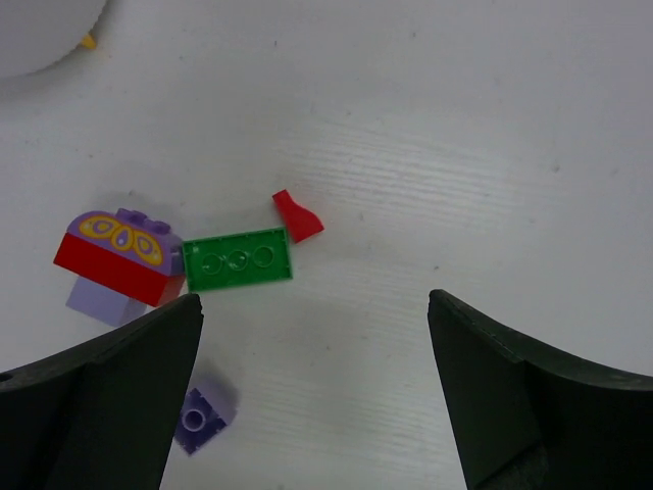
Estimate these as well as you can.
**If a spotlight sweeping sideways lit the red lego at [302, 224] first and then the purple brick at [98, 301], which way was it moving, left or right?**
left

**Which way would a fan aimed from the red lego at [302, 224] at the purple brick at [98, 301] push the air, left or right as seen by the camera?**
left

